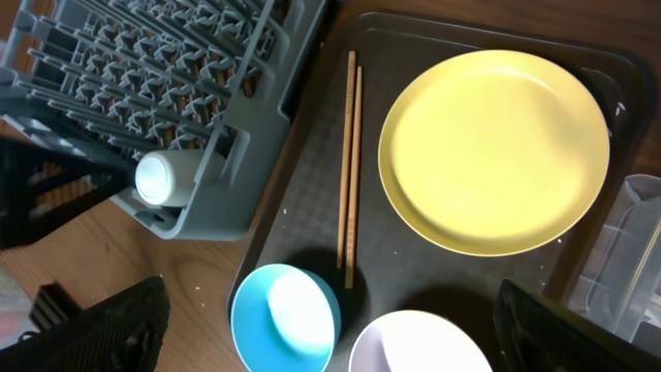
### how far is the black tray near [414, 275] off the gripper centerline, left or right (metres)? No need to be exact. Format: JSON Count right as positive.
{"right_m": 0.08}

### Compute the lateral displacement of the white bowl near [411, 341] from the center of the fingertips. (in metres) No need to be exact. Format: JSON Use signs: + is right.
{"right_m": 0.08}

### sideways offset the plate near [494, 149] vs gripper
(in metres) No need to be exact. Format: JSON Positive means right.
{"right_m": 0.15}

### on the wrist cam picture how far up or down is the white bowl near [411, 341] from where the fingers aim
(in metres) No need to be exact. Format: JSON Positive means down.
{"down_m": 0.19}

